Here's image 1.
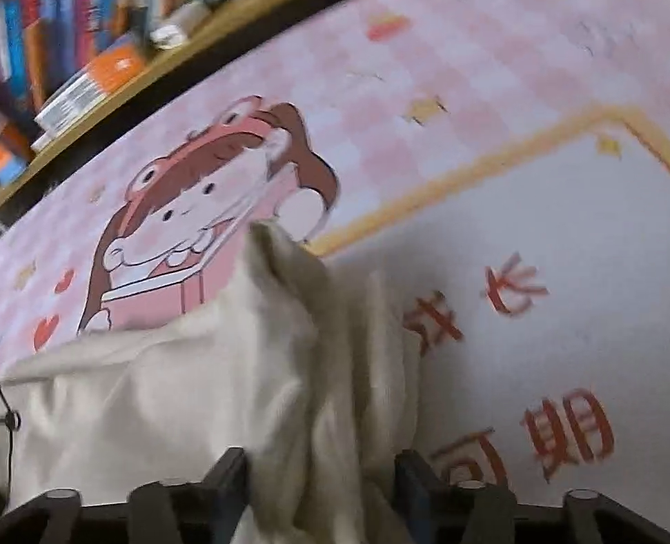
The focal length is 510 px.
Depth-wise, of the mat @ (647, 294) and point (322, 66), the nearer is the mat @ (647, 294).
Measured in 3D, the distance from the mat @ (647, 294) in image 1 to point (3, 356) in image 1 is 45.5 centimetres.
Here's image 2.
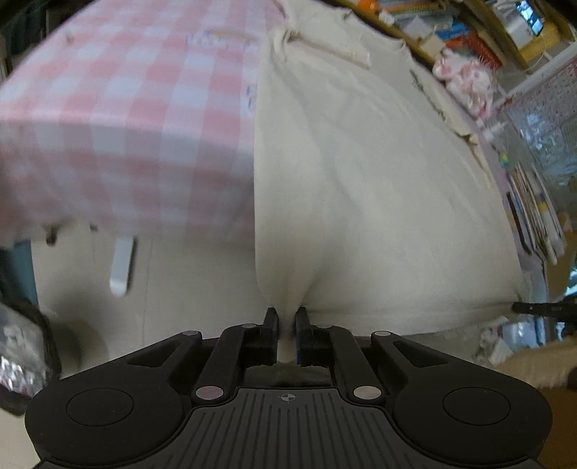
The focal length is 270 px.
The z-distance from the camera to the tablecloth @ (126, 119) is 12.7 centimetres.
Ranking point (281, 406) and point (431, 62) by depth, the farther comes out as point (431, 62).
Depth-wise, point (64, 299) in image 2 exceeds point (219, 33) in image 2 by 36.0 centimetres.
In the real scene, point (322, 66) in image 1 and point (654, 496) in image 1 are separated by 36.2 centimetres, point to point.
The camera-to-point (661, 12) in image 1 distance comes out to 25.3 centimetres.
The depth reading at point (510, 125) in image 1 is 24.8 centimetres.
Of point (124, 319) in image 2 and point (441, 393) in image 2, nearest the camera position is point (441, 393) in image 2.
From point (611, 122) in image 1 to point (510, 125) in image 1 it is 5.3 centimetres.
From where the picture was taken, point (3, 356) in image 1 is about 37.3 centimetres away.
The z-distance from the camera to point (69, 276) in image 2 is 58.8 centimetres.
